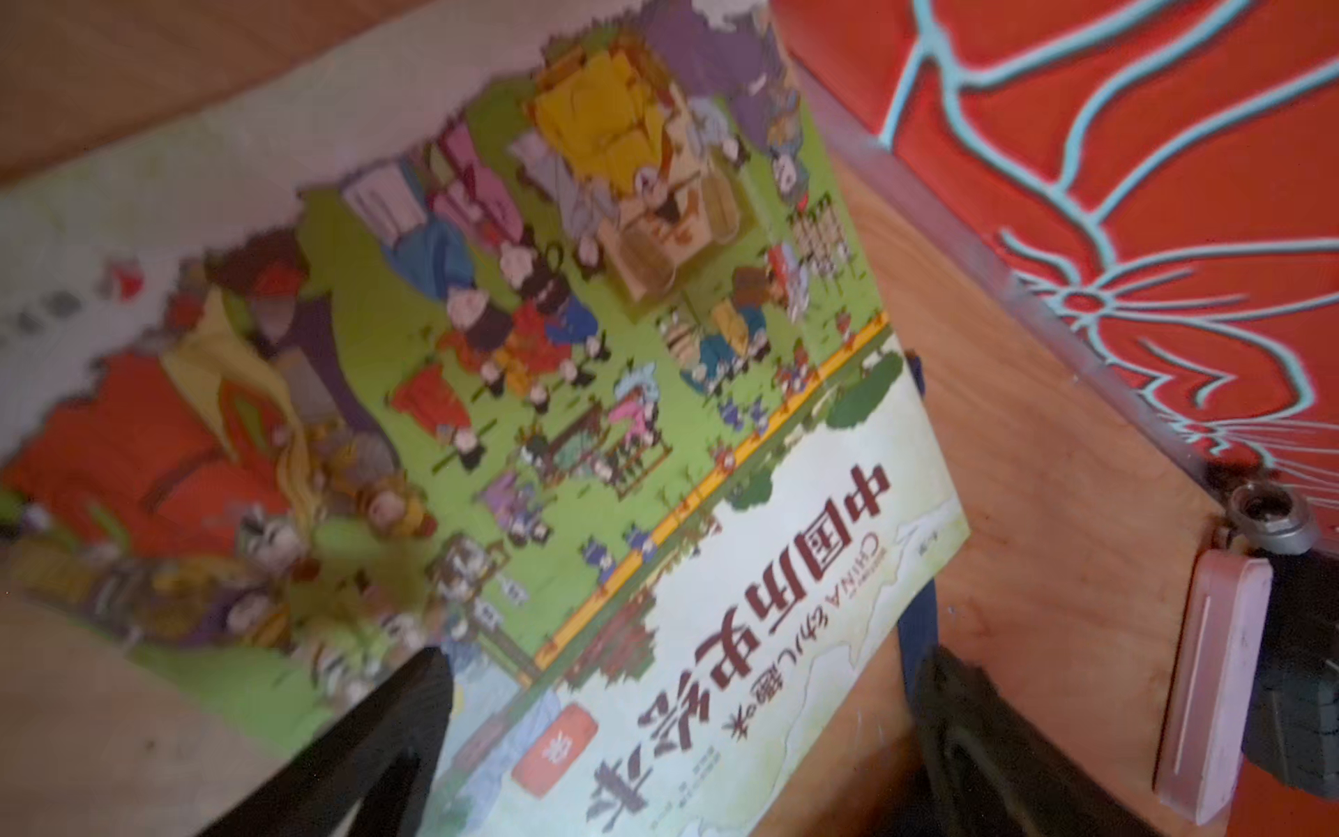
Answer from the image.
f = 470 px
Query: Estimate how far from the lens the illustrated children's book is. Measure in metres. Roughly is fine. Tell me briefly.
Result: Maybe 0.12 meters.
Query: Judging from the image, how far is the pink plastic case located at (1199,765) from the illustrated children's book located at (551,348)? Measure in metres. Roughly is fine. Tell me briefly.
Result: Roughly 0.59 meters.
